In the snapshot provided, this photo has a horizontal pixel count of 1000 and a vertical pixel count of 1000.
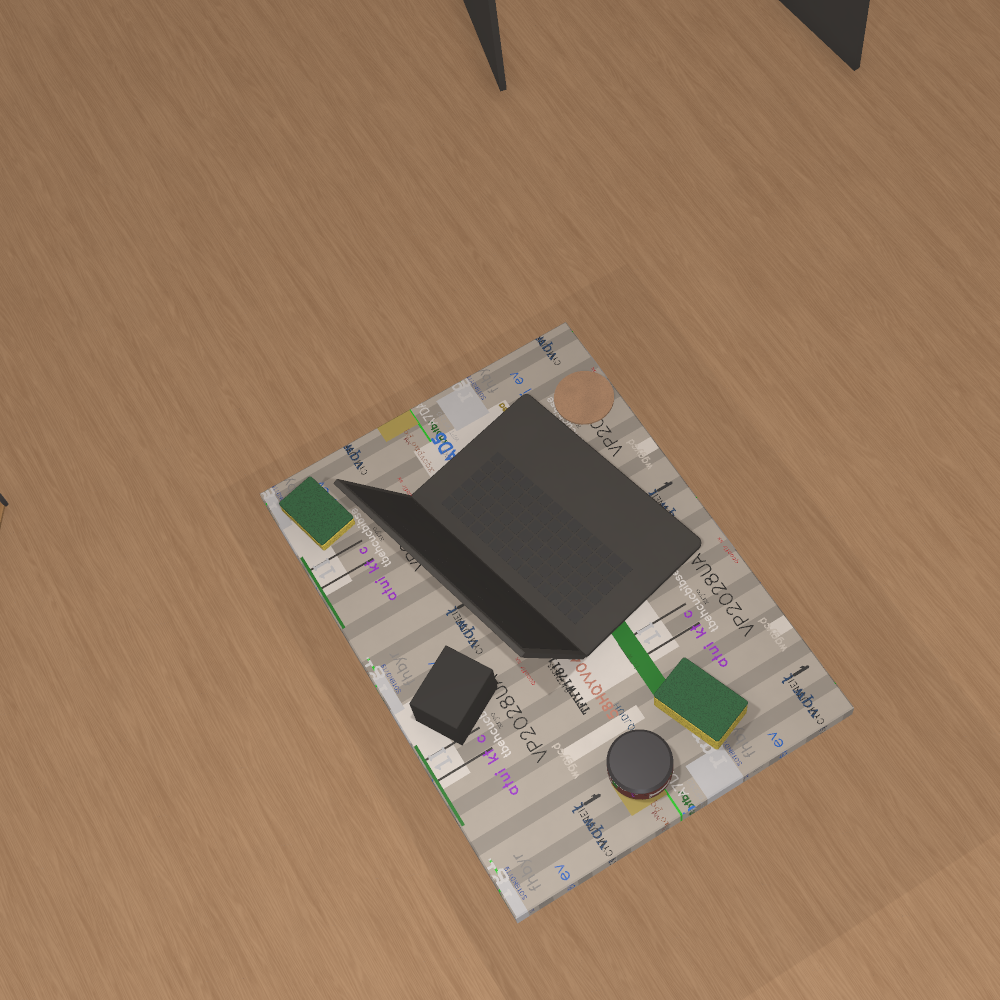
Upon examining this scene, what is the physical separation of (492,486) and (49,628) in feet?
3.47

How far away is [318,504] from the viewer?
7.757 ft

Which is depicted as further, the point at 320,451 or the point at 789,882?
the point at 320,451

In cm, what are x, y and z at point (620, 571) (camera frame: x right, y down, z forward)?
(16.3, 9.7, 229.2)

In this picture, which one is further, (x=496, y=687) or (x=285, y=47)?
(x=285, y=47)

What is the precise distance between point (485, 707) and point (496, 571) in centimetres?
19.2

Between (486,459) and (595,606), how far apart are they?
27.3 cm

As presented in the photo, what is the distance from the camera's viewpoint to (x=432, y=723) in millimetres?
2199

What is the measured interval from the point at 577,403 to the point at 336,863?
904mm

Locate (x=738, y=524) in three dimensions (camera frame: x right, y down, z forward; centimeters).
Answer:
(42.1, 4.3, 299.0)

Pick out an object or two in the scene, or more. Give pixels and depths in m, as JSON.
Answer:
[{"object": "sponge", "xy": [700, 703], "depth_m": 2.171}, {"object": "coaster", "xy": [584, 397], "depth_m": 2.426}]

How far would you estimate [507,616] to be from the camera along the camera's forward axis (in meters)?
2.14

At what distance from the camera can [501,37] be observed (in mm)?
3527

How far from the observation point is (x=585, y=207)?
3319 millimetres

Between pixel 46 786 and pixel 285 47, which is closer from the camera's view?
pixel 46 786

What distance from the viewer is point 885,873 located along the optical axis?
2699 millimetres

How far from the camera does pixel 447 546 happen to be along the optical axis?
2.25m

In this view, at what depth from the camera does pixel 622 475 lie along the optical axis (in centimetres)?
235.6
